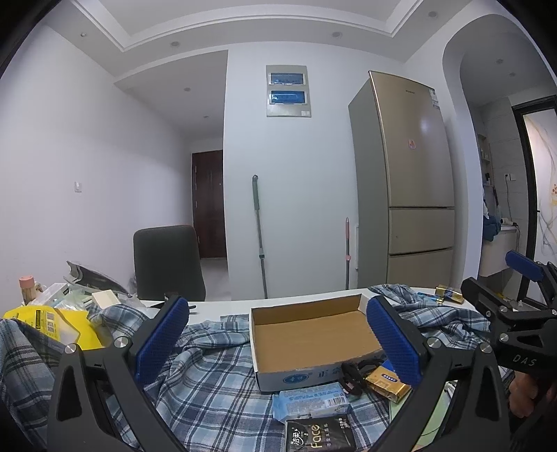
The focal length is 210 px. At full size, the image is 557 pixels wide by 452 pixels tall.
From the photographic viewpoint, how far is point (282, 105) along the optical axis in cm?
137.7

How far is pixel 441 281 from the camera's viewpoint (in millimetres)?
1030

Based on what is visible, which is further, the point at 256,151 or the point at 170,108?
the point at 170,108

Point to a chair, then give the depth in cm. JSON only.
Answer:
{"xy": [167, 264], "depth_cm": 98.3}

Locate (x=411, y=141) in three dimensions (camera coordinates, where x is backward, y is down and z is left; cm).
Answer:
(-93.3, -51.7, -73.4)

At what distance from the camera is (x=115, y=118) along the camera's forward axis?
58.61 inches

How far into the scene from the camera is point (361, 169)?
1329 millimetres

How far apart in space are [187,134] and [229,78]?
2641mm

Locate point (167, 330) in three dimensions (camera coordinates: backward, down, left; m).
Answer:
(-0.083, 0.044, 0.052)

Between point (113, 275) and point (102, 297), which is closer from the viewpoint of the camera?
point (102, 297)

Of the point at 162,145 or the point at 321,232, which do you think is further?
the point at 162,145

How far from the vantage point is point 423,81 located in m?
1.19

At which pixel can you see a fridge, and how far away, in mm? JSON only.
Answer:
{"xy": [407, 181], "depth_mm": 963}

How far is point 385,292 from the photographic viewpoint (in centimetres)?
50.8

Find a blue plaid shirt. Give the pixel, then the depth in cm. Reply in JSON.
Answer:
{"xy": [216, 375], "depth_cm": 25.0}

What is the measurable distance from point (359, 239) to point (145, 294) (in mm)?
1422

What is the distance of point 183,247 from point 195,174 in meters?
3.36

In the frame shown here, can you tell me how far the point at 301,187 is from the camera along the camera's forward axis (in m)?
1.45

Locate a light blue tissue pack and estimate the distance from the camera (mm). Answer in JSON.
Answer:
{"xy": [309, 399], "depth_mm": 179}

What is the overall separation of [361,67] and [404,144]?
1069 mm

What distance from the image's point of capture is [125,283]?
181.7cm
